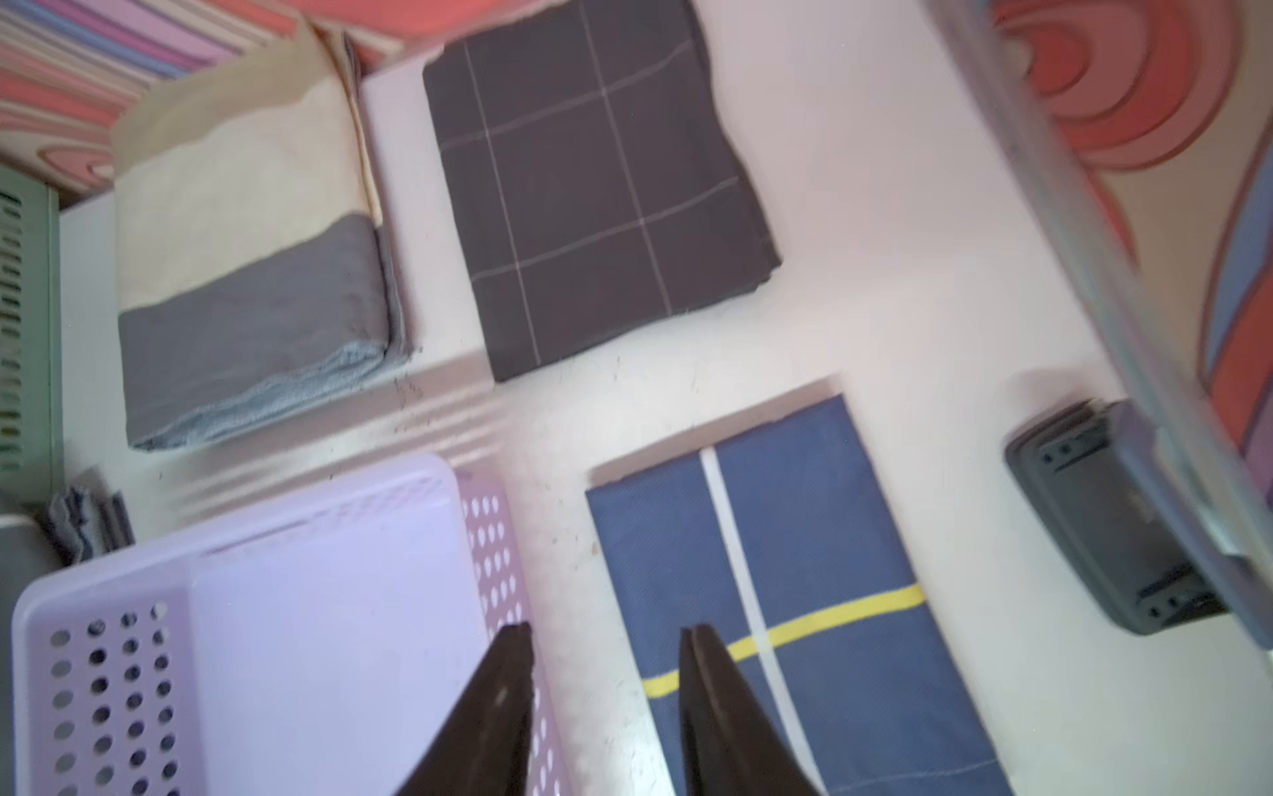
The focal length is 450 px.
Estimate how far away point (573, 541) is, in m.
0.282
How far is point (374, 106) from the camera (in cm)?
36.4
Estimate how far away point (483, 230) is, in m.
0.318
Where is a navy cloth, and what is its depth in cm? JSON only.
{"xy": [886, 711], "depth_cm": 23.4}
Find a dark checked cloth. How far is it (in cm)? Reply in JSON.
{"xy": [612, 225], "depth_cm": 30.2}
